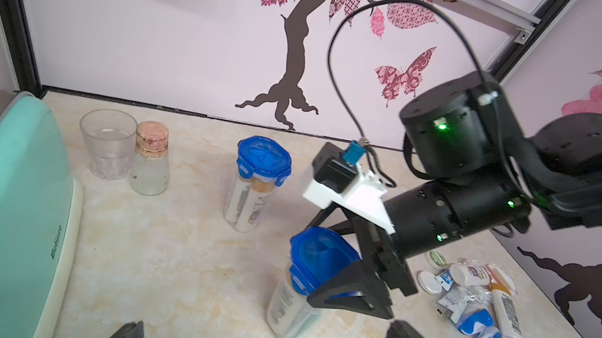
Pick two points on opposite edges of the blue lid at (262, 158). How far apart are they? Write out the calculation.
Actual size ~ 8.3 cm
Edge pixels: (238, 153), (290, 165)
Apparent size = sqrt((290 - 238)**2 + (165 - 153)**2) = 53 px
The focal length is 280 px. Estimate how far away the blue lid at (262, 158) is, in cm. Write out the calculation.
Distance from the camera = focal length * actual size / apparent size = 280 * 8.3 / 53 = 43.8 cm
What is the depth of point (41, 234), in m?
0.29
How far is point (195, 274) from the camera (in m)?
0.41
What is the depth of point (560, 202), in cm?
20.1
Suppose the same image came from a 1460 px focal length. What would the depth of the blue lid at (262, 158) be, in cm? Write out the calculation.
Distance from the camera = focal length * actual size / apparent size = 1460 * 8.3 / 53 = 228.6 cm
